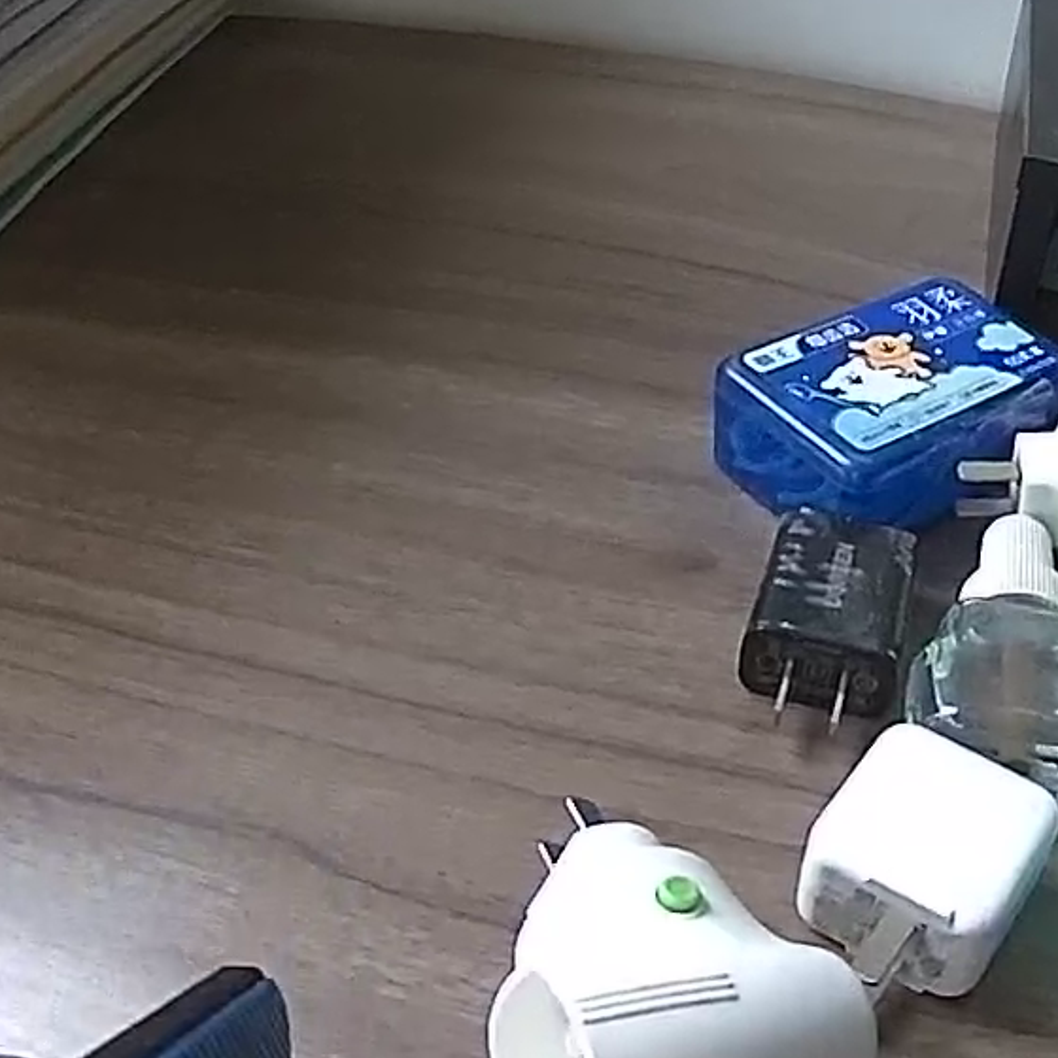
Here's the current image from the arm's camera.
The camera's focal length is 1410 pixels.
Input: A horizontal scan of the image sees the white charger at (926, 864) before the white plug-in heater. At which edge, right or left, does the scan finish?
(A) left
(B) right
Output: A
Input: If a crop box centered on the white plug-in heater were slid until it was centered on the white charger at (926, 864), would it slide right or left?
(A) left
(B) right
Output: B
Input: A robot ignoring depth compares the image sizes of the black charger at (828, 599) and the white plug-in heater. Would it underestimate or overestimate the true size of the white plug-in heater relative to the black charger at (828, 599)?
(A) underestimate
(B) overestimate
Output: B
Input: If an editor dragged the two together until they overlapped, respecting occlusion by depth, which of the white plug-in heater or the black charger at (828, 599) would get covered?
(A) the white plug-in heater
(B) the black charger
Output: B
Input: Swinging the camera to the right, is the black charger at (828, 599) lost from view later or earlier than the middle of the current shot?
(A) earlier
(B) later
Output: B
